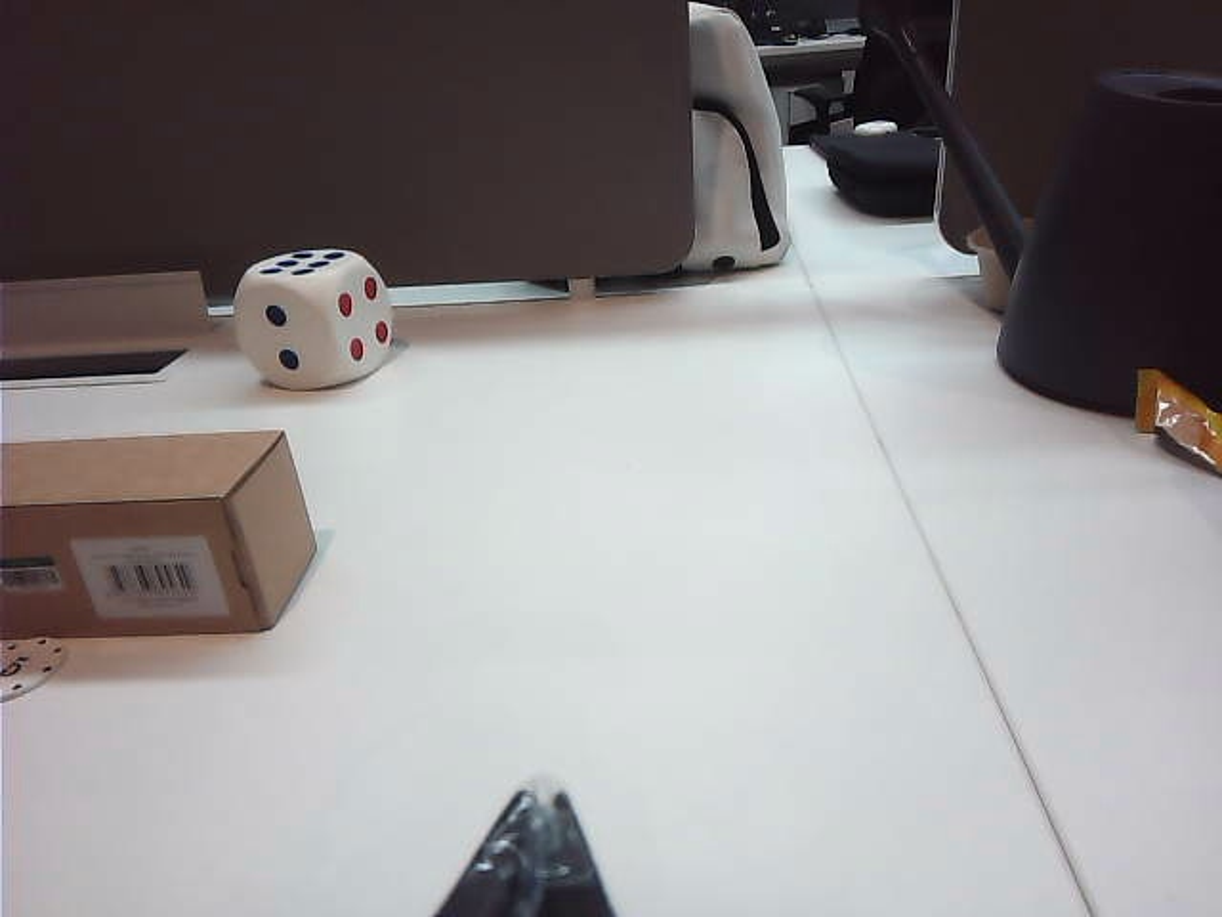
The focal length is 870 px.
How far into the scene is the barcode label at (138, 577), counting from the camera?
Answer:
approximately 14.6 inches
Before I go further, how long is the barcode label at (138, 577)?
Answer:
approximately 2.3 inches
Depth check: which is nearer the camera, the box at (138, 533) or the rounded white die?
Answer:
the box
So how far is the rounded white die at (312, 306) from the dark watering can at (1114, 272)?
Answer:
approximately 19.6 inches
